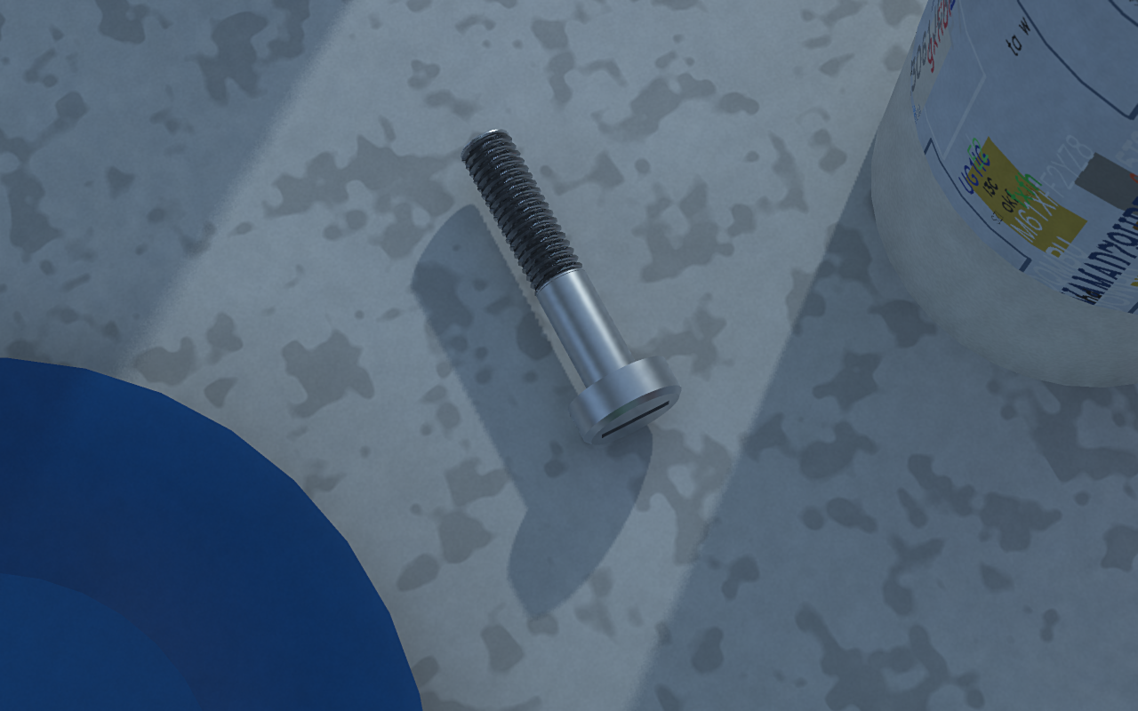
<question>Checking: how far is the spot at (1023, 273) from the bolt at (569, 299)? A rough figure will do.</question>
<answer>roughly 8 centimetres</answer>
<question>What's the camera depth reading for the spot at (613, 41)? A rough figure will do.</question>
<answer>roughly 32 centimetres</answer>
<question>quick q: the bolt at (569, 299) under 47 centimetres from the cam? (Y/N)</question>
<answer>Y</answer>
